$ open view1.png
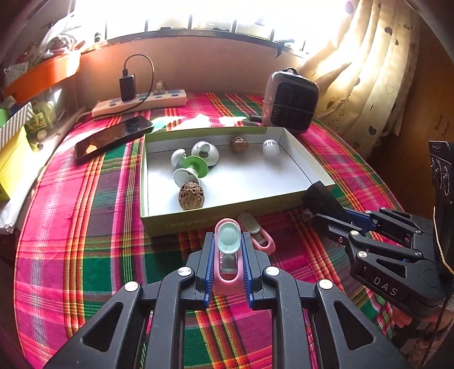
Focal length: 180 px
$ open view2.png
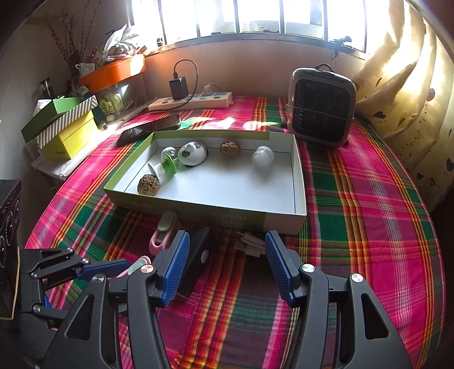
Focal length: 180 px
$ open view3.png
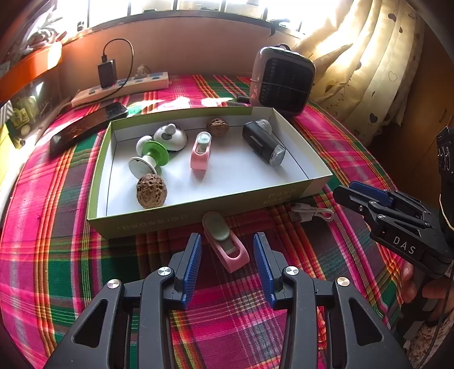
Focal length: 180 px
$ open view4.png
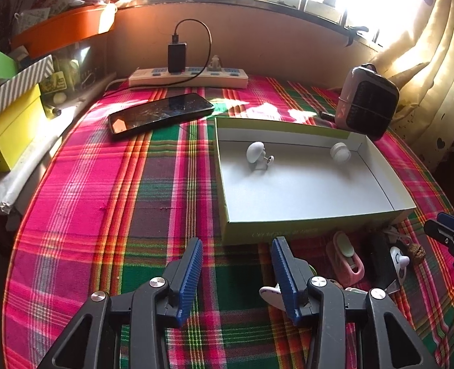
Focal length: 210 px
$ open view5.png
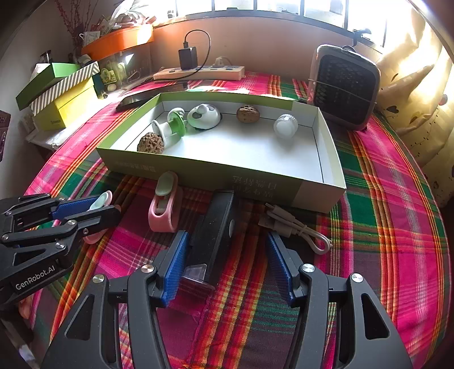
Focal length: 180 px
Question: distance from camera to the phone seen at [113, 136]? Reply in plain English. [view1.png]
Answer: About 25.4 centimeters.

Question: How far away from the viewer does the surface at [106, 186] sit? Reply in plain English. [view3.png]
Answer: About 15.0 centimeters.

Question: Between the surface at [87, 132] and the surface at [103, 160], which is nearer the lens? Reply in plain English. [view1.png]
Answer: The surface at [103, 160] is nearer the lens.

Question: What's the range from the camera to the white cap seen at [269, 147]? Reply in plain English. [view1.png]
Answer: It's roughly 26.2 centimeters from the lens.

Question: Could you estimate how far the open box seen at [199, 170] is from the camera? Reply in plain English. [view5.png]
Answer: Its depth is about 13.3 centimeters.

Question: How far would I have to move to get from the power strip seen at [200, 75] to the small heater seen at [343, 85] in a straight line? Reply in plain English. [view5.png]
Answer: Approximately 34.0 centimeters.

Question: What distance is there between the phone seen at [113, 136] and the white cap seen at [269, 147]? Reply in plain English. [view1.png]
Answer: About 27.3 centimeters.

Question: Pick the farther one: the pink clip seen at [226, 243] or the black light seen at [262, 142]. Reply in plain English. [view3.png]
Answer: the black light

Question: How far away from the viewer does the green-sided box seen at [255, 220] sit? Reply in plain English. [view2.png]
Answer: Roughly 15.9 centimeters.

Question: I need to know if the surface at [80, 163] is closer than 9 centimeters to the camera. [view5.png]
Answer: No

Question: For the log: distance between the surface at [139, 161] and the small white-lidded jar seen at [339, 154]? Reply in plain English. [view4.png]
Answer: Straight line: 25.3 centimeters.

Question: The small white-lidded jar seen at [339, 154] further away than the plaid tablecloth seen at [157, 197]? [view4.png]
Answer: Yes

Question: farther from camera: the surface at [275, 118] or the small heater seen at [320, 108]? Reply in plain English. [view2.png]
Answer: It's the surface at [275, 118].

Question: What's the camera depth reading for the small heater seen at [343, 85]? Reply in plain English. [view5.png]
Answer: 18.2 centimeters, roughly.

